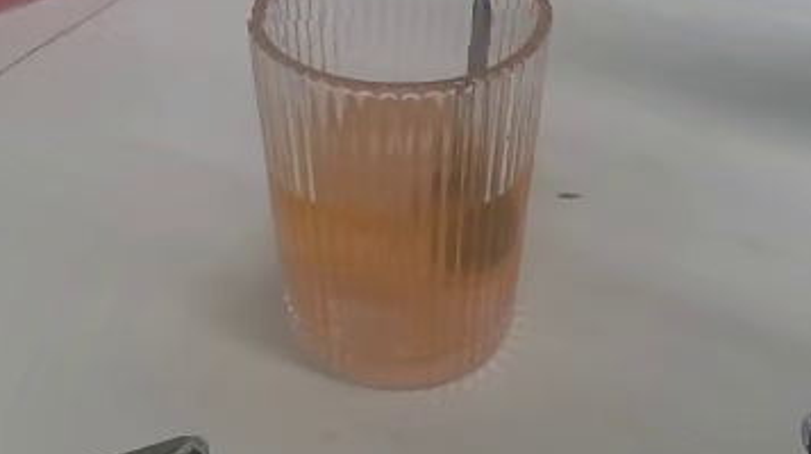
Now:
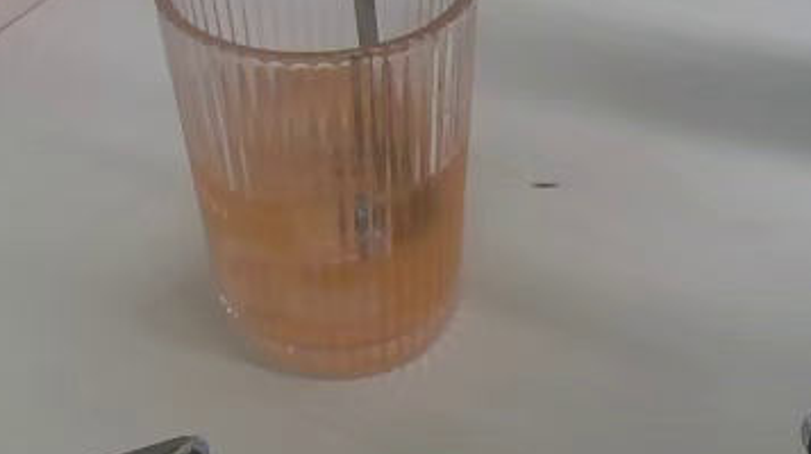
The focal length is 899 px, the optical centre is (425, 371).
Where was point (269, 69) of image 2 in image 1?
[359, 98]
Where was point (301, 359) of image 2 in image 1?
[361, 368]
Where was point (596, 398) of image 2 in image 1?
[638, 417]
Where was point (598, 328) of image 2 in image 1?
[642, 350]
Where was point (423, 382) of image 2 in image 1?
[475, 395]
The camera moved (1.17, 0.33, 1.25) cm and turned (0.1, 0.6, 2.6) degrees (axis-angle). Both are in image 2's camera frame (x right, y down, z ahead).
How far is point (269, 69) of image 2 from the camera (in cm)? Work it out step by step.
Match in image 1: (359, 98)
Lens distortion: small
Without the rotation = (359, 98) rotated by (-0.1, -0.6, -2.6) degrees = (337, 103)
Disparity in x = 337 - 269 = 68 px
Pixels from centre = 337 - 425 = -88 px
Depth = (focal length · move right - pixels from centre · move ahead) / disparity = (899 · 1.17 - (-88) · 1.25) / 68 = (1051.83 - (-110)) / 68 = 1161.83 / 68 = 17.1 cm
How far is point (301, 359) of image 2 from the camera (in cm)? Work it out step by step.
Match in image 1: (361, 368)
Lens distortion: small
Without the rotation = (361, 368) rotated by (-0.1, -0.6, -2.6) degrees = (351, 373)
Disparity in x = 351 - 301 = 50 px
Pixels from centre = 351 - 425 = -74 px
Depth = (focal length · move right - pixels from centre · move ahead) / disparity = (899 · 1.17 - (-74) · 1.25) / 50 = (1051.83 - (-92.5)) / 50 = 1144.33 / 50 = 22.9 cm
